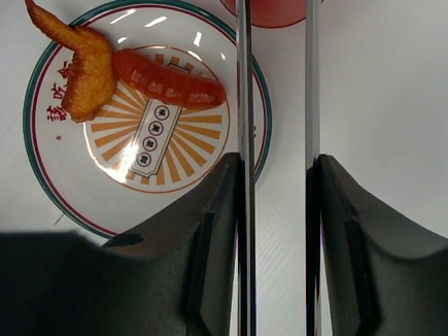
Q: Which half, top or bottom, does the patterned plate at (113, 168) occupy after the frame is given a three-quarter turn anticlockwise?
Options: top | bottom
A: top
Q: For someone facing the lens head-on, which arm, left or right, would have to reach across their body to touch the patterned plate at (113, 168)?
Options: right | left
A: left
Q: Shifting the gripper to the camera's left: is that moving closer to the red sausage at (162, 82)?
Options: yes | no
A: yes
